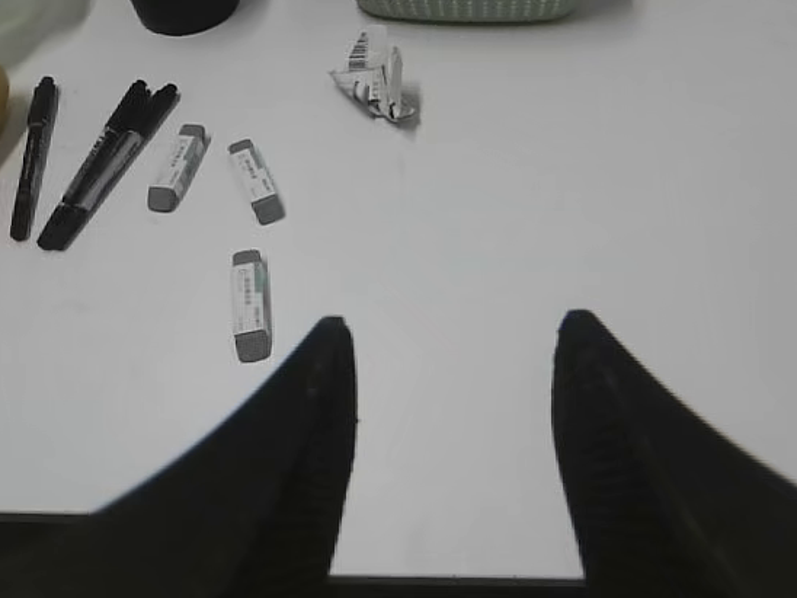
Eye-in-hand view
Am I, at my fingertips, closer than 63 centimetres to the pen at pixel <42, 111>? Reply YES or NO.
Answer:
YES
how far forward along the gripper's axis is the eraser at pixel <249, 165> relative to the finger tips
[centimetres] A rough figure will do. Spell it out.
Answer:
thirty centimetres
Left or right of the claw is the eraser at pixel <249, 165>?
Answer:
left
